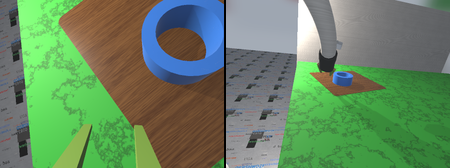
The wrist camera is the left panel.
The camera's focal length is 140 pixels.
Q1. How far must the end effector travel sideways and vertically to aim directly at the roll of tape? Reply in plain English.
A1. You point straight at the roll of tape after moving 110 mm to the right and 84 mm up.

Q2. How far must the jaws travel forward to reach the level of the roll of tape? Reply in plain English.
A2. The approach depth from the fingertips to the roll of tape is about 112 mm.

